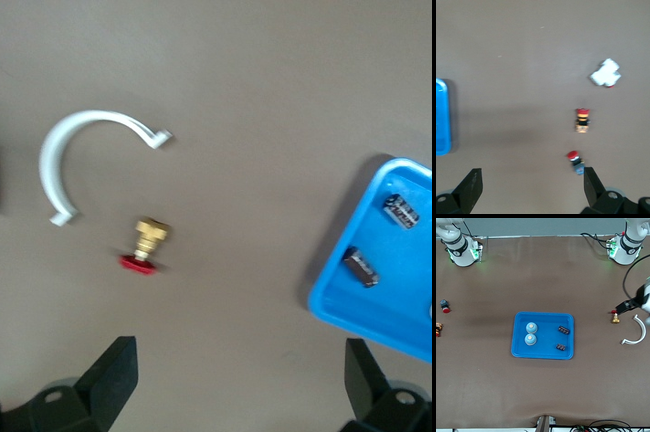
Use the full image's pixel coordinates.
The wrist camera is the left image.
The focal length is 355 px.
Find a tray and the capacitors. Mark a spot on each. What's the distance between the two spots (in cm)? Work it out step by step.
Tray: at (406, 302), depth ≈ 56.4 cm
Capacitors: at (361, 267), depth ≈ 51.3 cm
Offset in the image plane ≈ 10.8 cm
Depth offset = 56.4 − 51.3 = 5.1 cm
Distance = √(offset in the image plane² + depth offset²) = √(10.8² + 5.1²) = 11.9 cm
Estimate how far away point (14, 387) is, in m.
0.573
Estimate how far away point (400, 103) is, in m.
0.481
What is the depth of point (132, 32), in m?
0.439
